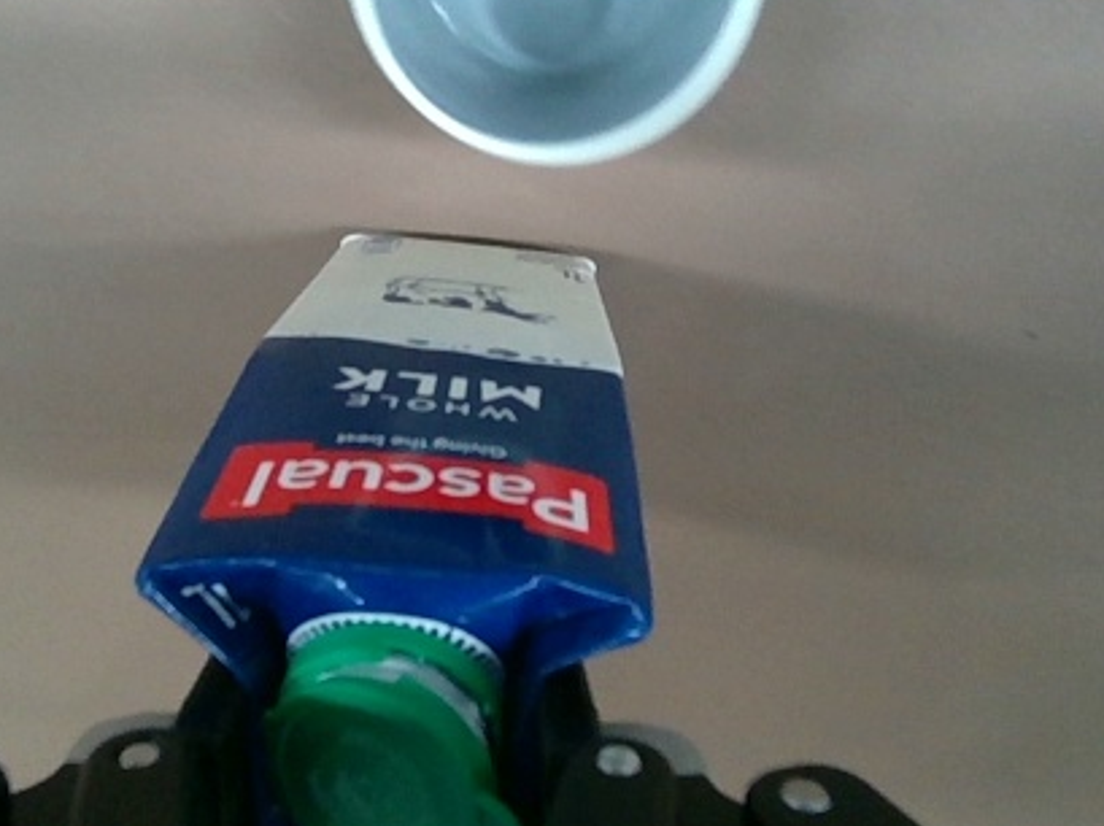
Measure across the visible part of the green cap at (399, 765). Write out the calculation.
True span: about 2.6 cm
Edges: (279, 783), (491, 753)
Span in the image = sqrt((491 - 279)^2 + (783 - 753)^2) = 214 px
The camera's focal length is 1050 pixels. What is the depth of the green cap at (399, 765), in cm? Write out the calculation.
Distance from the camera = focal length * true span / span in the image = 1050 * 2.6 / 214 = 12.8 cm
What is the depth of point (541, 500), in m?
0.14
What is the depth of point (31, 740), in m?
0.41
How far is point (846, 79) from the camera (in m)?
0.29
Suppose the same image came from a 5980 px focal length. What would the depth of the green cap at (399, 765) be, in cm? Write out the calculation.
Distance from the camera = focal length * true span / span in the image = 5980 * 2.6 / 214 = 72.7 cm
